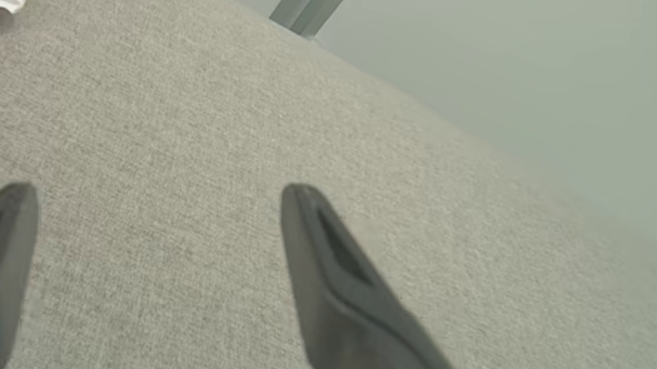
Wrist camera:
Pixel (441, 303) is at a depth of 31cm.
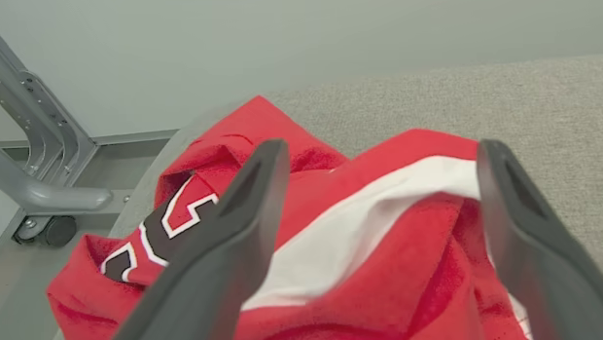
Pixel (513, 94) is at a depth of 32cm.
